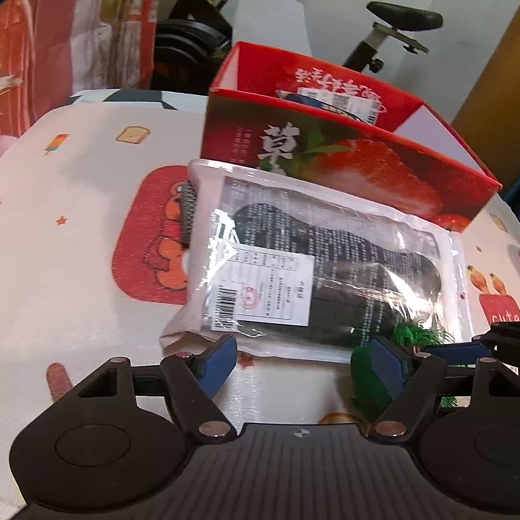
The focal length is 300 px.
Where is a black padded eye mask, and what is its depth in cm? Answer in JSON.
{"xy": [356, 300], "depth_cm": 22.5}
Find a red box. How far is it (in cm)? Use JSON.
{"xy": [443, 185], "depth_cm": 26.5}
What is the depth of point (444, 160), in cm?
24.1
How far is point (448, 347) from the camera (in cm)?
21.3
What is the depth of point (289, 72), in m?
0.354
